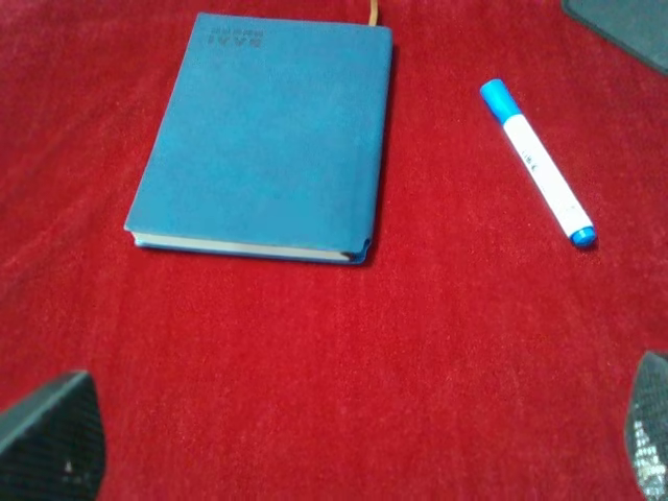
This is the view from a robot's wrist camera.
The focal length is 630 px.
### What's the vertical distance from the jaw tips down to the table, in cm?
21.8

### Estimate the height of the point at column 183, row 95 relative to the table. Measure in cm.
1.6

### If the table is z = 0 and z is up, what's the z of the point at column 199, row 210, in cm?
1.6

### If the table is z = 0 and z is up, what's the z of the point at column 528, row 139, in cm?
1.7

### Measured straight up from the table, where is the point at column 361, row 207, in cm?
1.5

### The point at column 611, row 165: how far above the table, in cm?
0.0

